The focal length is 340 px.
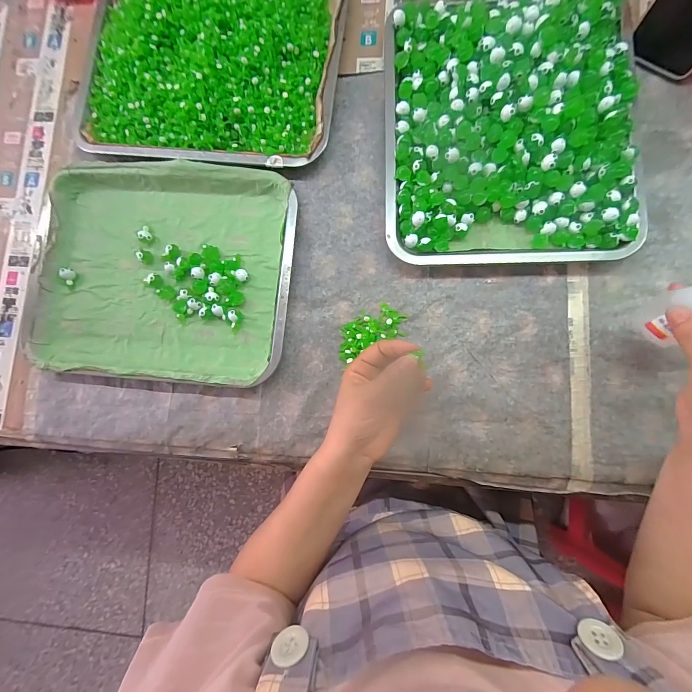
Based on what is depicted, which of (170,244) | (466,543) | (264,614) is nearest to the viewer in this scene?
(264,614)

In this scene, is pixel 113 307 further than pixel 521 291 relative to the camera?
Yes

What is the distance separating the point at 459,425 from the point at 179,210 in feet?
1.331

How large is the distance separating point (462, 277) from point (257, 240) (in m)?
0.238

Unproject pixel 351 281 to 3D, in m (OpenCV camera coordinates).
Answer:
(0.007, -0.073, 0.388)

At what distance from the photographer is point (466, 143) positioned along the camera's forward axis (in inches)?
14.28

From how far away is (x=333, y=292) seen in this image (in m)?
0.388

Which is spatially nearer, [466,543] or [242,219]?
[466,543]

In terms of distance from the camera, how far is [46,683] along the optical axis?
110.8 centimetres

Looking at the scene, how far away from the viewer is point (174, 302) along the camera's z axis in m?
0.396

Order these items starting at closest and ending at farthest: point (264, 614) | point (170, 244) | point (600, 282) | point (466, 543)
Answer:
point (264, 614)
point (466, 543)
point (600, 282)
point (170, 244)

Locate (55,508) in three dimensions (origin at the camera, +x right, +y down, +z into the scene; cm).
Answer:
(-99.7, 55.8, 119.0)

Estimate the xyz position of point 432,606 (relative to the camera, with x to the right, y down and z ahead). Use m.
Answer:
(0.057, 0.172, 0.222)

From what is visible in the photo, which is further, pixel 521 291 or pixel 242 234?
pixel 242 234

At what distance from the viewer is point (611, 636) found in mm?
213

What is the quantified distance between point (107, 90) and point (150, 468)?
1.084 m

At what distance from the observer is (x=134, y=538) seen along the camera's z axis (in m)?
1.145

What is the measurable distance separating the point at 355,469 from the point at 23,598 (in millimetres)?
1541

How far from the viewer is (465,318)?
0.370 meters

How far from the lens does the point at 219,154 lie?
1.293ft

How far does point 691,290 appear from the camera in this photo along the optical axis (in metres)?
0.273

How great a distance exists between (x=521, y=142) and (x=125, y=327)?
1.570ft

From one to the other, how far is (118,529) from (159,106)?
128.6 cm
